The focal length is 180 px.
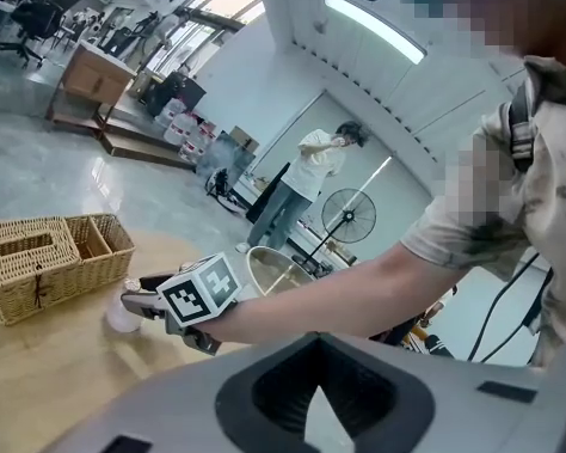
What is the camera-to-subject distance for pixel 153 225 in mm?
1275

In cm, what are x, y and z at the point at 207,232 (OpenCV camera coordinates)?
(-74.7, 5.2, 176.1)

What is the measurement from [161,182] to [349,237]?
2.545 metres

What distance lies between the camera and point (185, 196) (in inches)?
79.58

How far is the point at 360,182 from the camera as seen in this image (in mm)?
3086

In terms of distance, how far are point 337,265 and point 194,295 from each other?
3.232 meters

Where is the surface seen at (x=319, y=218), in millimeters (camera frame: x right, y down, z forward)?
(674, -162, 3315)

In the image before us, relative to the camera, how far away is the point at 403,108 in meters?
2.197

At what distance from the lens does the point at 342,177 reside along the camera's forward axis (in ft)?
10.300

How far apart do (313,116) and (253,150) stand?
1264 millimetres

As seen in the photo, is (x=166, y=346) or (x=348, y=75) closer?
(x=166, y=346)

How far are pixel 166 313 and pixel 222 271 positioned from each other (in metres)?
0.101

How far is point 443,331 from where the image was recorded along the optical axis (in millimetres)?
2144

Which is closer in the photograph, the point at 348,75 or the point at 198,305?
the point at 198,305

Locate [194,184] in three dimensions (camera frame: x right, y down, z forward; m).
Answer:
(-1.258, -0.592, 2.484)

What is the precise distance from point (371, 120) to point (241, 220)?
284.2cm

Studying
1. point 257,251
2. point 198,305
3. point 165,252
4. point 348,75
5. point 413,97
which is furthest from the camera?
point 348,75

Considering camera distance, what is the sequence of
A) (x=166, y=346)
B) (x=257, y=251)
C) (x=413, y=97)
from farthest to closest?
(x=413, y=97) > (x=257, y=251) > (x=166, y=346)

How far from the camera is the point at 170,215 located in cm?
153.8

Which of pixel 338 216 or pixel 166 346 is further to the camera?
pixel 338 216

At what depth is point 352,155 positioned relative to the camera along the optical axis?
3053 millimetres

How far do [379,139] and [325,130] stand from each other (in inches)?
40.18

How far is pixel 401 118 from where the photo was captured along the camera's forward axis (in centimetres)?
243.7
